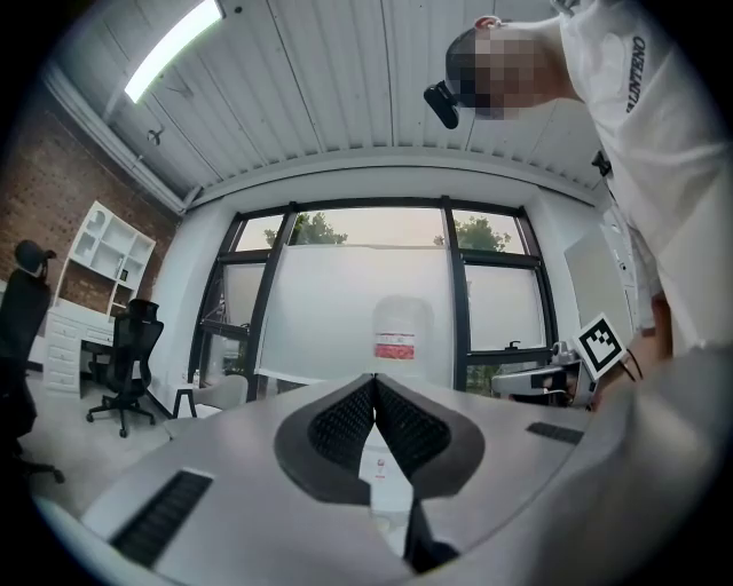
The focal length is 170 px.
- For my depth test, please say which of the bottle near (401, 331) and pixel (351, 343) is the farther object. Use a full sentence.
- In terms of distance to the camera, between the bottle near (401, 331) and pixel (351, 343) the larger belongs to pixel (351, 343).
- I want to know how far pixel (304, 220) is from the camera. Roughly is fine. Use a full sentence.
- The distance from the camera to pixel (304, 220) comes out to 180 centimetres.
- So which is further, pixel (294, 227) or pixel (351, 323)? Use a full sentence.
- As for pixel (294, 227) and pixel (351, 323), the farther away is pixel (294, 227).
